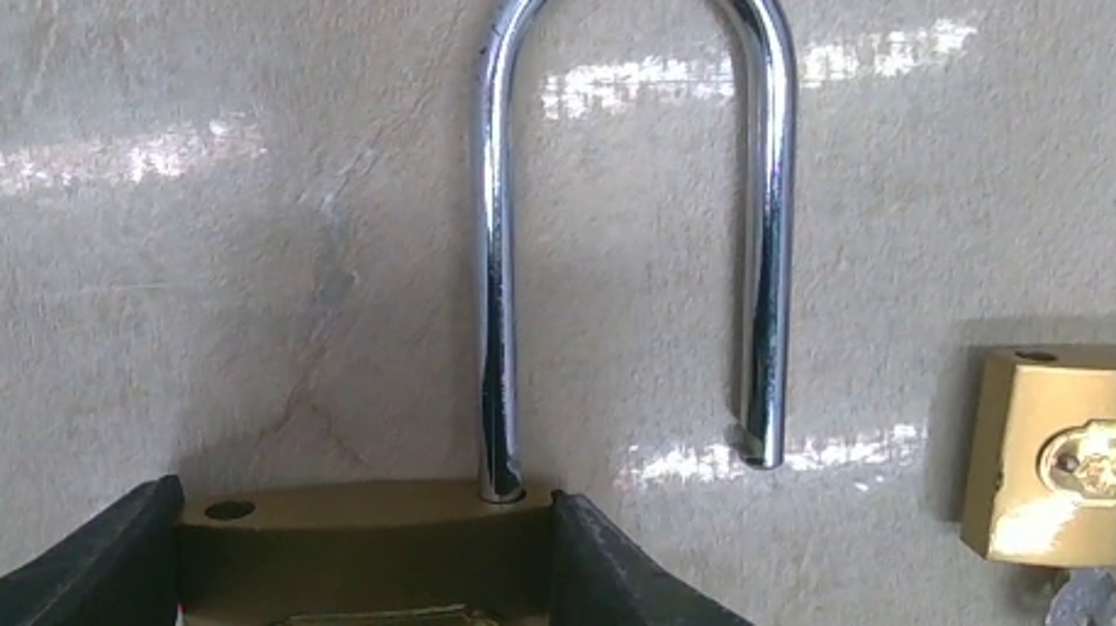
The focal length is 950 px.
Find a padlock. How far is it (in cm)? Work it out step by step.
Pixel: (1075, 446)
Edges: (1072, 347), (1072, 566)
Size in pixels = 566 − 347 = 219 px
Real size ≈ 3.3 cm
Distance from the camera = focal length × real size ÷ size in pixels = 950 × 3.3 ÷ 219 = 14.3 cm
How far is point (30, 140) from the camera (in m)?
0.141
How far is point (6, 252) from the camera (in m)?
0.145
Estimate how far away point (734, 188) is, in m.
0.140
